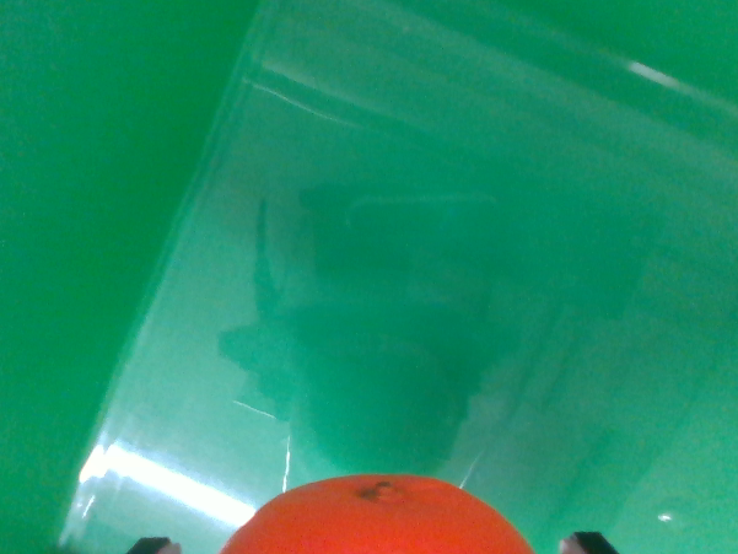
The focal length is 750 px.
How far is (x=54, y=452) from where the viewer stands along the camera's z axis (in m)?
0.212

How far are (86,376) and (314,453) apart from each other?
0.071m

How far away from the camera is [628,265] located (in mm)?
227

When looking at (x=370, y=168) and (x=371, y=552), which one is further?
(x=370, y=168)

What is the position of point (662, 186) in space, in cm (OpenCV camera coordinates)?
(8.7, -2.7, 22.5)

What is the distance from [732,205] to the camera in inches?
8.87

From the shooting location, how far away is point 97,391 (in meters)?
0.223

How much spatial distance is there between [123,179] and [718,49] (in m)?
0.157

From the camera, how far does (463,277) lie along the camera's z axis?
22.8 cm

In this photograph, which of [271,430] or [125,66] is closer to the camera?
[125,66]

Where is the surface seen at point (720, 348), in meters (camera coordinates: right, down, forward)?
(0.107, 0.022, 0.229)

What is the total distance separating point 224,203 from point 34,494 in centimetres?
9.8

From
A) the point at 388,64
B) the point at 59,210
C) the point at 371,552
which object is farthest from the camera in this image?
the point at 388,64

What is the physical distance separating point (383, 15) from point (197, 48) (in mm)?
58

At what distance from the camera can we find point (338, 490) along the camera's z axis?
0.143 m

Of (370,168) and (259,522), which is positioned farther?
(370,168)

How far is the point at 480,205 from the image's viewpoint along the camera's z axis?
0.741ft

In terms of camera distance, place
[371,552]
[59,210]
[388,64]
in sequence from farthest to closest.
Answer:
[388,64], [59,210], [371,552]

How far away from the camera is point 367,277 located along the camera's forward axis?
8.97 inches

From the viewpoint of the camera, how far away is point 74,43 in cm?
14.5

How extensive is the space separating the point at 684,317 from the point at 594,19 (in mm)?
92

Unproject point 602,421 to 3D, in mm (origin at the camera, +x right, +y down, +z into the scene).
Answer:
(72, 45, 231)

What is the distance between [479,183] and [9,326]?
0.132 metres
